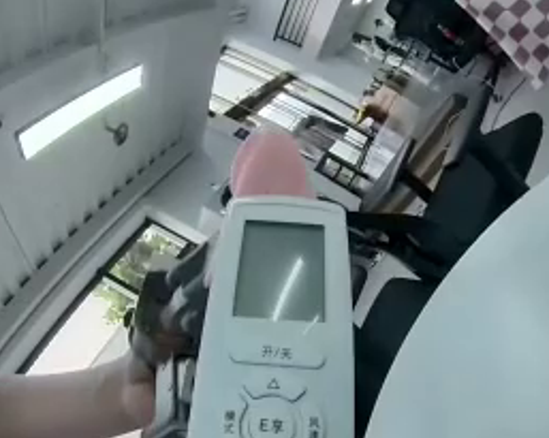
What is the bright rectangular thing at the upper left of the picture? A ceiling light
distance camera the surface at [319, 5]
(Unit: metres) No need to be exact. 4.9 m
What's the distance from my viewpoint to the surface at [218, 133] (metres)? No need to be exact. 5.1 m
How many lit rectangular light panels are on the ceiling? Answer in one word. One
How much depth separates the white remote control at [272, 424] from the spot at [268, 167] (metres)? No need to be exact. 0.1 m
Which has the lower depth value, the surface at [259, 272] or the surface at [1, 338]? the surface at [259, 272]
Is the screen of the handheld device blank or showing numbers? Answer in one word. Blank
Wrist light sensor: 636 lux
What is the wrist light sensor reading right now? The wrist light sensor reads 636 lux.
